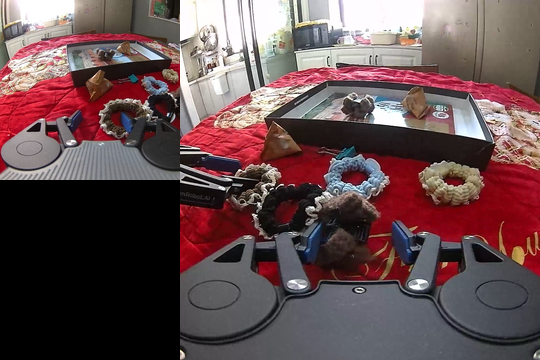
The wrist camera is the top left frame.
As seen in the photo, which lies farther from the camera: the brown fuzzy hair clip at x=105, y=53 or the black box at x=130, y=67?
The brown fuzzy hair clip

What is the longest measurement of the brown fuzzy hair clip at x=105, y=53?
Around 2.1 inches

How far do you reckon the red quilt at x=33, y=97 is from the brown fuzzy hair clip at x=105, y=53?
Around 9.0 inches

